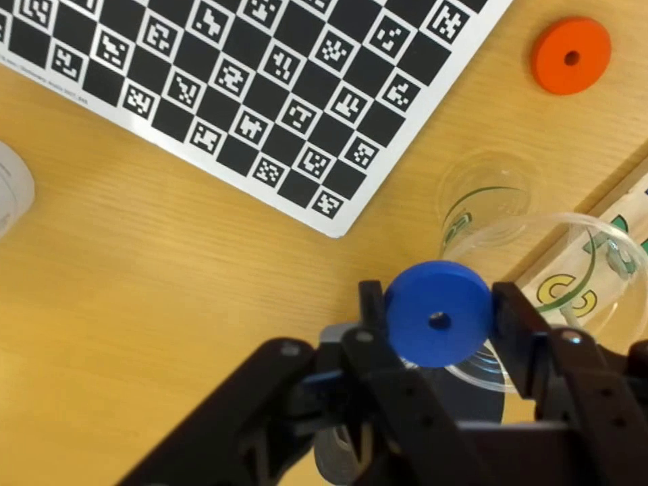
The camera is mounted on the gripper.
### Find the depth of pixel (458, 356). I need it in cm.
about 16.2 cm

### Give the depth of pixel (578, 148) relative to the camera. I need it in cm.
about 27.3 cm

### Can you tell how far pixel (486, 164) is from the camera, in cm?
about 28.4 cm

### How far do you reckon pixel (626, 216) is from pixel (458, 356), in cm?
about 18.3 cm

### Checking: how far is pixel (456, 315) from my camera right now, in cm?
about 15.7 cm

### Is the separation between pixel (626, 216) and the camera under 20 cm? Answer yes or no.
no

